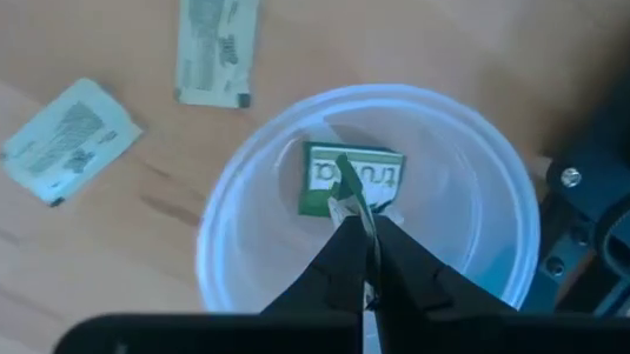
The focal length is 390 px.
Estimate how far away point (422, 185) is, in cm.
20.1
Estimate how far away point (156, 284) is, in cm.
20.5
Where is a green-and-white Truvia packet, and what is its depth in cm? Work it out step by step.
Location: (78, 134)
Edge pixels: (19, 182), (117, 102)
Apparent size = √((117 − 19)² + (182 − 102)²) = 127 px
Physical size ≈ 6.2 cm
Depth = focal length × physical size / apparent size = 390 × 6.2 / 127 = 19.0 cm
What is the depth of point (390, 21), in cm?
18.4
